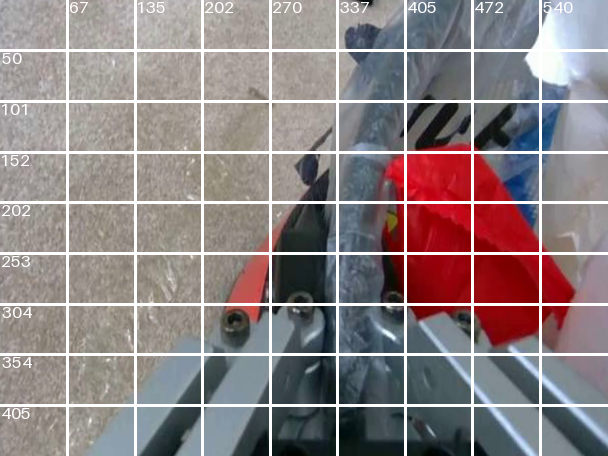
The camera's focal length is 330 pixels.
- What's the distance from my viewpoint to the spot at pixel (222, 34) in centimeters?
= 51.7
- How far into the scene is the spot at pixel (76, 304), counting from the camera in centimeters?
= 31.5
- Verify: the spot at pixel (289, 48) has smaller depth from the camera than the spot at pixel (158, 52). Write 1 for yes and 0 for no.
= 0
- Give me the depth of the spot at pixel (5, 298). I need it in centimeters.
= 29.6
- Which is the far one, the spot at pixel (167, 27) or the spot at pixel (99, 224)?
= spot at pixel (167, 27)
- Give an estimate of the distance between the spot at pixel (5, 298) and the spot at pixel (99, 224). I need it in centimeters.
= 9.2
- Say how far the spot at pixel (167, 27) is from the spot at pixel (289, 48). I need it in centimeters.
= 19.5
